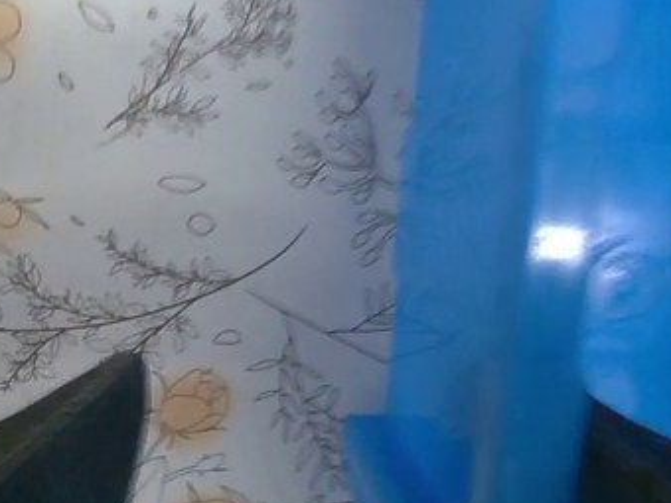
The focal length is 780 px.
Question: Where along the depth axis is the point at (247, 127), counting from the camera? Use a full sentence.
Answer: The distance between the lens and the point at (247, 127) is 199 mm.

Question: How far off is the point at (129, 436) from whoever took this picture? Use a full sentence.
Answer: The point at (129, 436) sits 141 mm from the camera.

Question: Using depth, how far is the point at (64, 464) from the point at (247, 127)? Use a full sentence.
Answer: The distance separating the point at (64, 464) and the point at (247, 127) is roughly 112 mm.

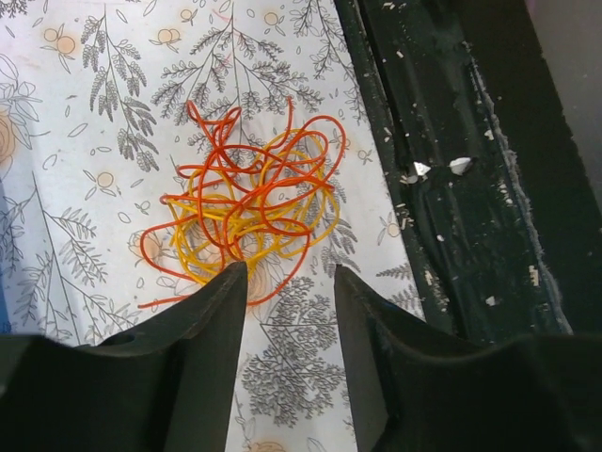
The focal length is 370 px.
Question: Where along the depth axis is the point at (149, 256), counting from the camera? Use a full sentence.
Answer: The distance between the lens and the point at (149, 256) is 215 mm.

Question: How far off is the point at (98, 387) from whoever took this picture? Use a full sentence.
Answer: The point at (98, 387) sits 41 mm from the camera.

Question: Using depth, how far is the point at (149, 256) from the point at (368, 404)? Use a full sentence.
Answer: The distance separating the point at (149, 256) and the point at (368, 404) is roughly 171 mm.

